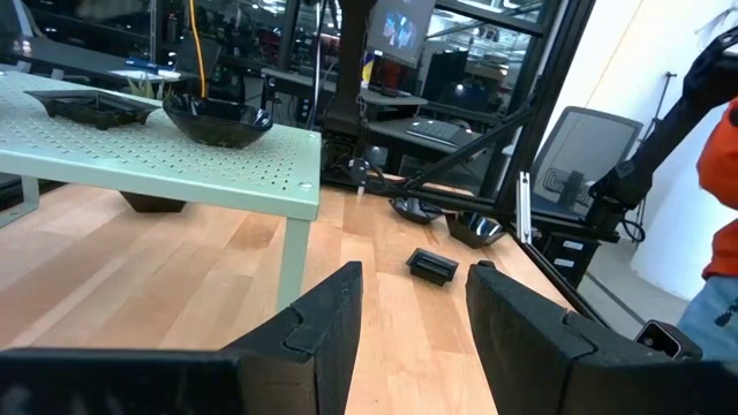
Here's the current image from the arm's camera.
**Check whether the distance from the camera to pixel (135, 125) is below 50 cm. Answer in JSON.**
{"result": true}

**If I'm looking through this camera, how far away is pixel (526, 344), in cm? Answer in JSON.**
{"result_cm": 6.9}

**I'd like the distance from the camera to pixel (413, 194). Measure in cm. Answer in JSON.**
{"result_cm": 75.9}

**Guess how far pixel (559, 62) is from the lens. Measure in cm. Answer in JSON.**
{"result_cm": 63.3}

**Please tell me the depth of pixel (391, 209) as seen from the camera. Measure in cm. Answer in JSON.**
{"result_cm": 71.6}

**30 cm — is pixel (306, 241) closer than that to the camera? Answer in JSON.**
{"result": true}

**I want to know how far pixel (73, 315) is from the camera. Measure in cm. Answer in JSON.**
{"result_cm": 29.5}

